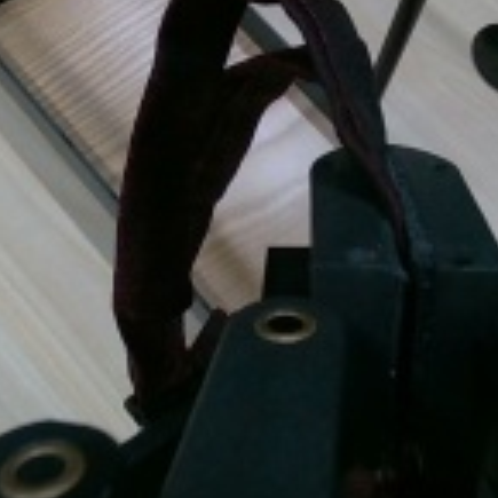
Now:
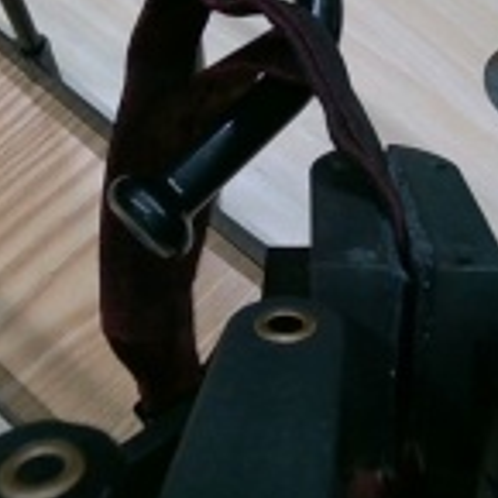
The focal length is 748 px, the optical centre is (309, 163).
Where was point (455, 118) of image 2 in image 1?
out of view
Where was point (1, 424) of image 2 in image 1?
hidden
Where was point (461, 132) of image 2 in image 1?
out of view
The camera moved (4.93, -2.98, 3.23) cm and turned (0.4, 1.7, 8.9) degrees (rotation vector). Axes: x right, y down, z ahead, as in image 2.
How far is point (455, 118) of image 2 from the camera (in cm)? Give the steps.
Match in image 1: out of view, so can't triangulate
Depth by eye ≈ 33.8 cm
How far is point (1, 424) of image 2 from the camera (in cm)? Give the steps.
Match in image 1: hidden, so can't triangulate
Depth by eye ≈ 25.9 cm
